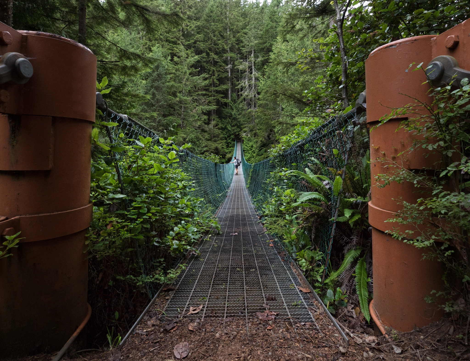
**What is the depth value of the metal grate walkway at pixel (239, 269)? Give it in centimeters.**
325.7 cm

